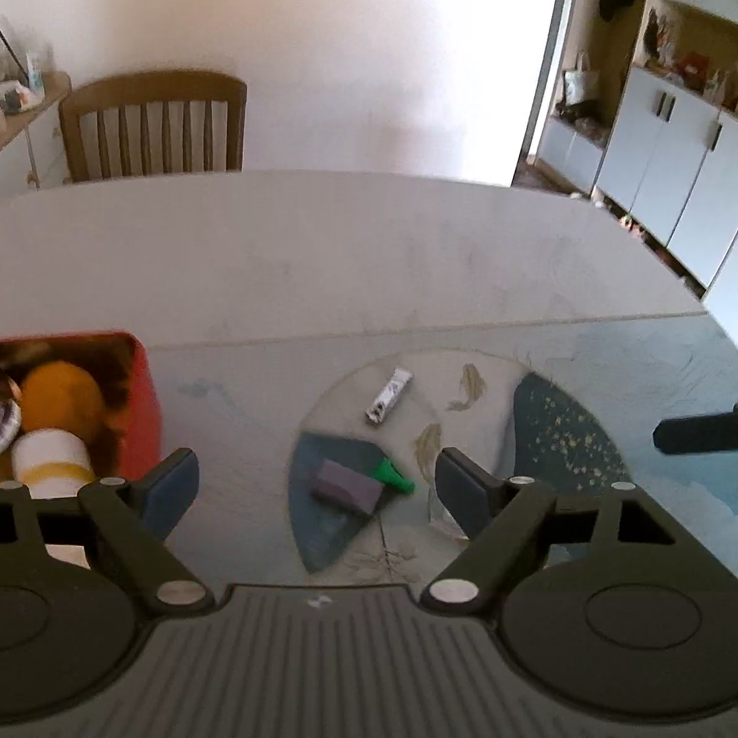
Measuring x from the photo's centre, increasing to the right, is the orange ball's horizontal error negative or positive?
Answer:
Negative
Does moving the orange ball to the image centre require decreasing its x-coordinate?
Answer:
No
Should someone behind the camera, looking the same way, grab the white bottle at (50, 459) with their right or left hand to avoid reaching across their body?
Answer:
Left
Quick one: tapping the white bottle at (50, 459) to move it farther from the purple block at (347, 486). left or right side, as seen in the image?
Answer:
Right
